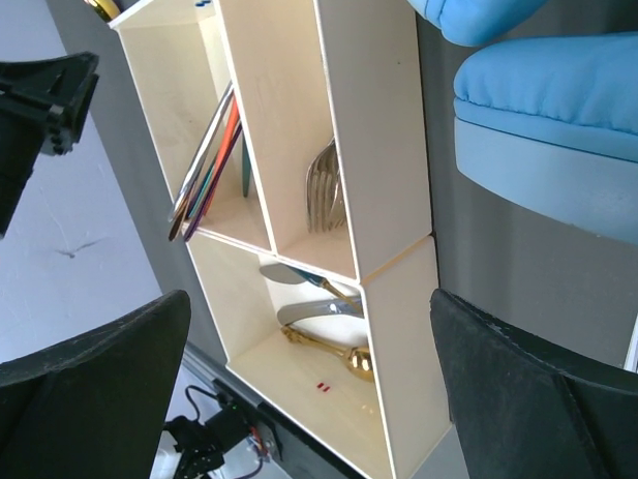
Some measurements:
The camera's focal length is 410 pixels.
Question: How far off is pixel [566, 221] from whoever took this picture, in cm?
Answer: The camera is 11.0 cm from pixel [566, 221].

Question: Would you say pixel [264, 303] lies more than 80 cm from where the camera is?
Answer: No.

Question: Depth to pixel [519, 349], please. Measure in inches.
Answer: I'd estimate 3.5 in.

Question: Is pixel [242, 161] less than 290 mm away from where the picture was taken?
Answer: No.

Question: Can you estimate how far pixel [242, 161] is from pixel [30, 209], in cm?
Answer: About 55.5 cm.

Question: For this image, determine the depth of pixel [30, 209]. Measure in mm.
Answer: Its depth is about 715 mm.

